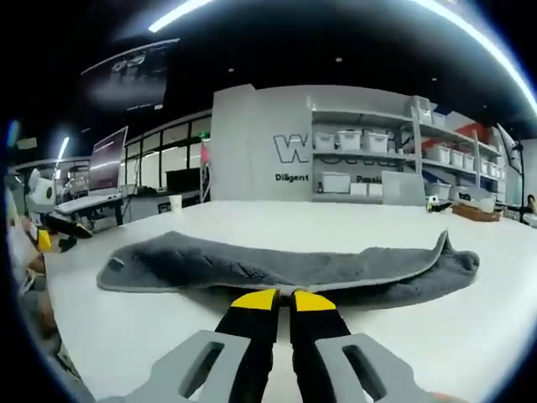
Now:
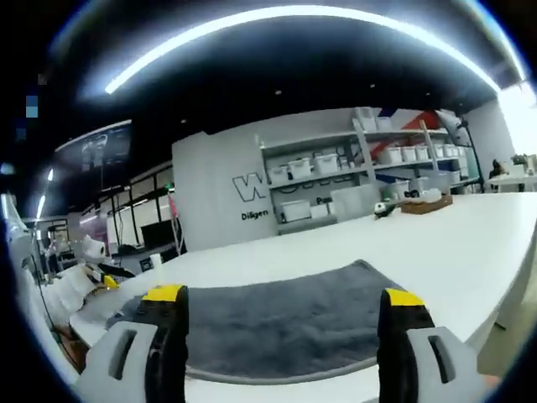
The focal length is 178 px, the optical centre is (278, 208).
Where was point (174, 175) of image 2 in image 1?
[212, 124]
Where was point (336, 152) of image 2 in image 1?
[386, 134]
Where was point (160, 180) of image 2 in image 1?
[196, 128]
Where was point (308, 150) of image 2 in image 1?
[358, 125]
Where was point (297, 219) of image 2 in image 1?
[334, 192]
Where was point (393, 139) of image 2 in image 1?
[443, 140]
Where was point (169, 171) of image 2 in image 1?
[207, 120]
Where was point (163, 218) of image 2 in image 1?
[191, 166]
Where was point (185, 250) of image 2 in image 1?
[208, 199]
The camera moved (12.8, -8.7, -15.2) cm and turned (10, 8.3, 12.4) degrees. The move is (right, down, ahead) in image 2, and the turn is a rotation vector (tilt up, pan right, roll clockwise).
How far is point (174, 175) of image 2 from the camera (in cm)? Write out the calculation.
Match in image 1: (212, 124)
Lens distortion: too large to triangulate
Depth ≈ 286.0 cm
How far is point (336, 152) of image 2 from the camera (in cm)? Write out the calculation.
Match in image 1: (386, 134)
Lens distortion: too large to triangulate
Depth ≈ 291.7 cm
